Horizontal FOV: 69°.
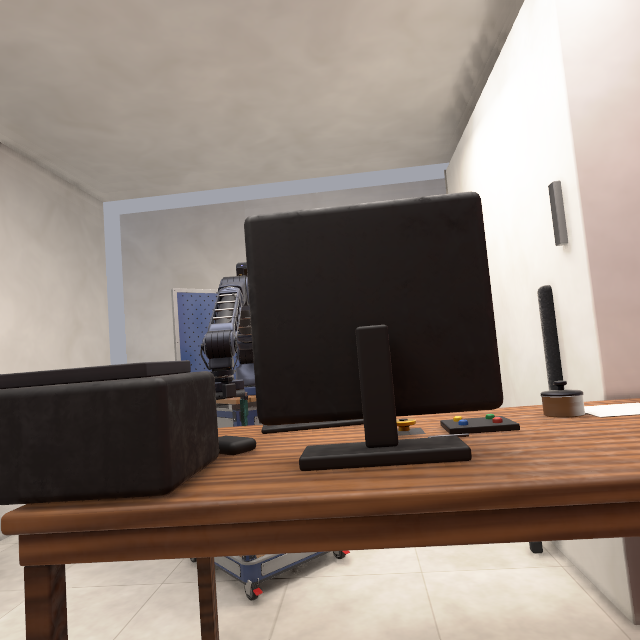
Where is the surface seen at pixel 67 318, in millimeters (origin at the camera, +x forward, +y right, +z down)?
(3807, -2072, -12)

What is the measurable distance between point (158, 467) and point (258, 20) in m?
2.258

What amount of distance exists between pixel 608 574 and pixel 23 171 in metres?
4.219

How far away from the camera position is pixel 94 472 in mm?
855

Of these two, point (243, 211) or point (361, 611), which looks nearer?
point (361, 611)

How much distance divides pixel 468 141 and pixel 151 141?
2248mm

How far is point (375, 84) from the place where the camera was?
9.551ft

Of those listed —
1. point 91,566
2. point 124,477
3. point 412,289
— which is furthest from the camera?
point 91,566

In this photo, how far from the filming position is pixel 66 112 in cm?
293.8

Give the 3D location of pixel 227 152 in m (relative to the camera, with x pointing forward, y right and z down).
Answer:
(3.678, -0.733, -1.328)

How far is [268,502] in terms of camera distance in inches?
30.94

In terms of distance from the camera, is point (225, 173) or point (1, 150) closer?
point (1, 150)

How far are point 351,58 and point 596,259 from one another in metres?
1.793

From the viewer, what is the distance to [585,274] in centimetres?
168.1

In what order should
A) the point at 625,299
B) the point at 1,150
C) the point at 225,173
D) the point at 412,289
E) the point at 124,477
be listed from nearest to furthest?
the point at 124,477 < the point at 412,289 < the point at 625,299 < the point at 1,150 < the point at 225,173

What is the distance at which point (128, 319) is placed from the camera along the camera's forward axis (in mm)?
4936

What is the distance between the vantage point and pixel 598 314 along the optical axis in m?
1.648

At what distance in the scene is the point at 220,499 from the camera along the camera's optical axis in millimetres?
807

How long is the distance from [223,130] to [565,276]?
8.294 feet

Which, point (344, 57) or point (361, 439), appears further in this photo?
point (344, 57)

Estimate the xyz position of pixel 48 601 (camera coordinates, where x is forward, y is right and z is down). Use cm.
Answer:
(83.1, -48.7, 50.4)

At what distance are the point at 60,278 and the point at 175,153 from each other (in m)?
1.379

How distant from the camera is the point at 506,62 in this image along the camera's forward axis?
2272mm
